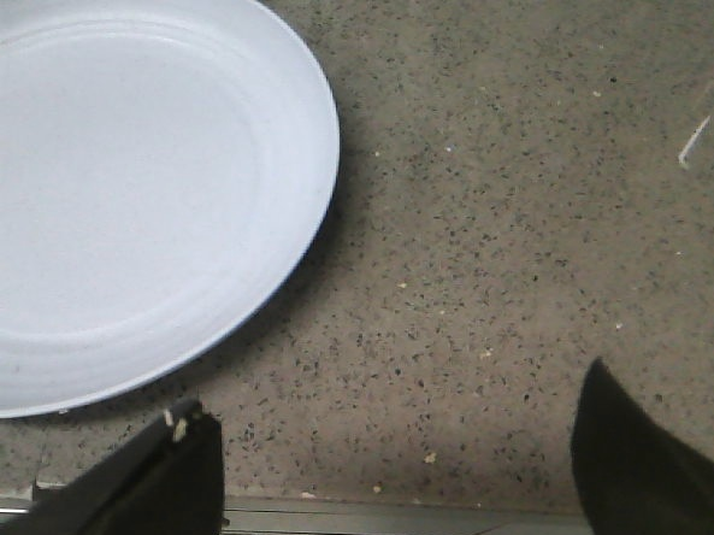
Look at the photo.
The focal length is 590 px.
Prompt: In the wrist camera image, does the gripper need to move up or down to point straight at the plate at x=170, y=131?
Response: Up

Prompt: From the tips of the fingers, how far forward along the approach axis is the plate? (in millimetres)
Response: 193 mm

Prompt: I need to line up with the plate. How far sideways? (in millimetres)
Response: Left: 106 mm

